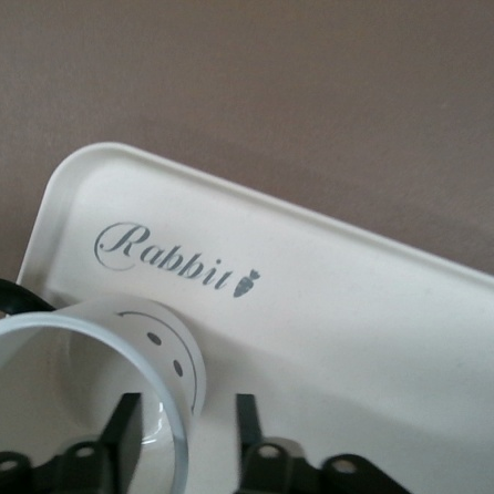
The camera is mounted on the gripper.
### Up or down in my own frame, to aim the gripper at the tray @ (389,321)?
up

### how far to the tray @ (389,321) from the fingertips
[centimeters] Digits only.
11.4

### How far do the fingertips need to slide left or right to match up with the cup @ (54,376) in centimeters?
left 7.5

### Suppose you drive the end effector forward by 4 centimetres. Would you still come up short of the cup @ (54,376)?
yes

